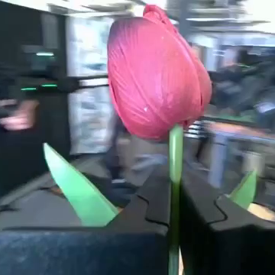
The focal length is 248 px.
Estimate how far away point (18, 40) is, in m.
2.127
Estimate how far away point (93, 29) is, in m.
2.970
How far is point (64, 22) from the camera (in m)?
2.592
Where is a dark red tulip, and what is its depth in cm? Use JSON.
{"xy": [156, 72], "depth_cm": 8.4}
